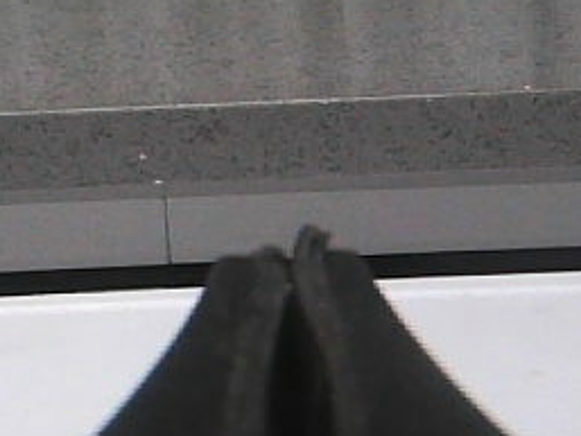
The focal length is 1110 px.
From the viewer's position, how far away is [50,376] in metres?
0.493

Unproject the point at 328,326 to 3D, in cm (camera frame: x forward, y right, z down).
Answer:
(10.3, 0.3, 1.0)

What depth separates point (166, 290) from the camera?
554mm

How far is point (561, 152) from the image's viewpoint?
0.522 metres

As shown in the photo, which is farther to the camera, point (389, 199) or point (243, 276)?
point (389, 199)

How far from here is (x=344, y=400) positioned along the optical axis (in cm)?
8.9

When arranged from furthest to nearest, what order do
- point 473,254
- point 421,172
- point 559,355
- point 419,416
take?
point 473,254 → point 421,172 → point 559,355 → point 419,416

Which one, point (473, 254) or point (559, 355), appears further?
point (473, 254)

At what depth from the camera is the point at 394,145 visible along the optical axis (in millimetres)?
520

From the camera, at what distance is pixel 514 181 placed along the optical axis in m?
0.531

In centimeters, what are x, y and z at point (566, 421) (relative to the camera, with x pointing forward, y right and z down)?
(45.1, 10.8, 7.8)

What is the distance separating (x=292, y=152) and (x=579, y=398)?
16.5cm

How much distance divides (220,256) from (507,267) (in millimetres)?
143

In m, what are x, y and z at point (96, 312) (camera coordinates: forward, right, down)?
(0.540, -0.093, 0.045)

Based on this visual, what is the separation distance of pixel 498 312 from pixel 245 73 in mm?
169

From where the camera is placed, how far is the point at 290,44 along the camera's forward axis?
1.957 ft

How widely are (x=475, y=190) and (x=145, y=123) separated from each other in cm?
16.3

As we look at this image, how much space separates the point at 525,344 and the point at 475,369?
0.100ft

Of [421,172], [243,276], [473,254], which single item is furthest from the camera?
[473,254]

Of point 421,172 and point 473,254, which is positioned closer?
point 421,172

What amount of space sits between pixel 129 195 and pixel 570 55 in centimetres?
23.2

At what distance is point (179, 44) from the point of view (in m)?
0.605

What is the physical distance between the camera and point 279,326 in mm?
105
